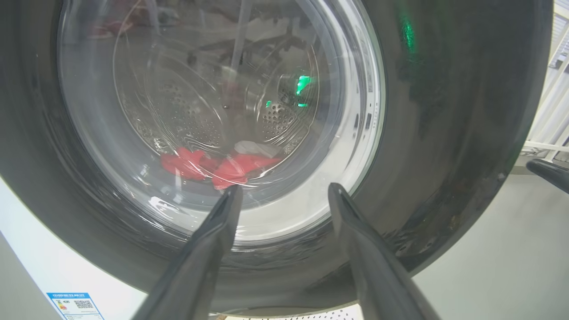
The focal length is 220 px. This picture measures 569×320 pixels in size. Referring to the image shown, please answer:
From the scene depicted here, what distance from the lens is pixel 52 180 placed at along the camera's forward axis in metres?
0.215

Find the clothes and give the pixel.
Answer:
(214,166)

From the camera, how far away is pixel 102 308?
1.171 ft

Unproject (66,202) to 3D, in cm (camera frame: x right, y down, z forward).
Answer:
(-24.4, 5.0, 22.7)

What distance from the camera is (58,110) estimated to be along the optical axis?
205 mm

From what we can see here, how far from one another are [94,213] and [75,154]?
73 mm

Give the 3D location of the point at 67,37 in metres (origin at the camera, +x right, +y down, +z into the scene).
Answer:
(-0.208, -0.115, 0.190)

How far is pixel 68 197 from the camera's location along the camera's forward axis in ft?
0.747

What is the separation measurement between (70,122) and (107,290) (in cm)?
28.7

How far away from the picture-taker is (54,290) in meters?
0.319

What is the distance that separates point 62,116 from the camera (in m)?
0.211

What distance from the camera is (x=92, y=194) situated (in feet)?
0.809

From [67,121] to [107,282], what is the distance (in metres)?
0.267

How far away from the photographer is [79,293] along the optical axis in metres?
0.330
